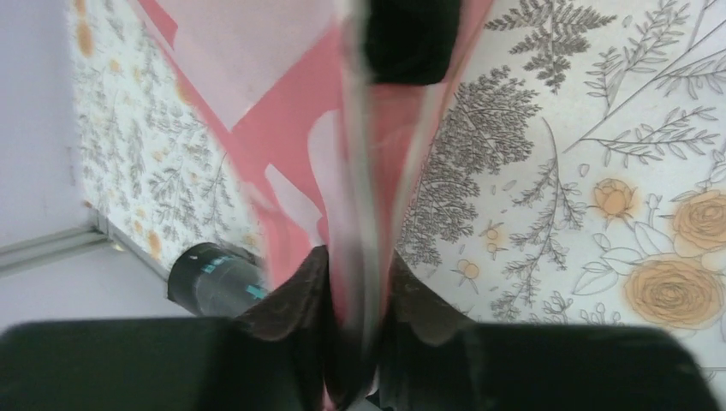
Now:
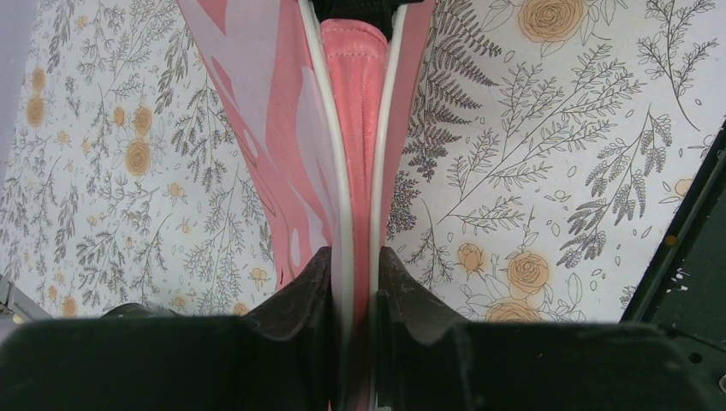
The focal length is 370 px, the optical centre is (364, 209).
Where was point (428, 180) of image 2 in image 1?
[554, 89]
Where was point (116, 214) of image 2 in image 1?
[178, 149]
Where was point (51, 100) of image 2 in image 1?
[96, 25]
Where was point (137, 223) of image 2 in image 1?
[199, 158]
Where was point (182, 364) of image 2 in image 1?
on the gripper
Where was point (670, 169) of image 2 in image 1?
out of view
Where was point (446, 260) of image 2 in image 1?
[575, 201]
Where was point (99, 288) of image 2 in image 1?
[176, 224]
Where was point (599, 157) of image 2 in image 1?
out of view
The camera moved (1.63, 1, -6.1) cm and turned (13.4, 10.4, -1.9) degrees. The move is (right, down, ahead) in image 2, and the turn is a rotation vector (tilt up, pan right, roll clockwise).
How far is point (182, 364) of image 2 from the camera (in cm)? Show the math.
Match in image 1: it moves with the camera, so can't triangulate
Depth ≈ 3.5 cm
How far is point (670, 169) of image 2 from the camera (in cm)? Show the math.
Match in image 1: out of view, so can't triangulate
Depth ≈ 22.1 cm
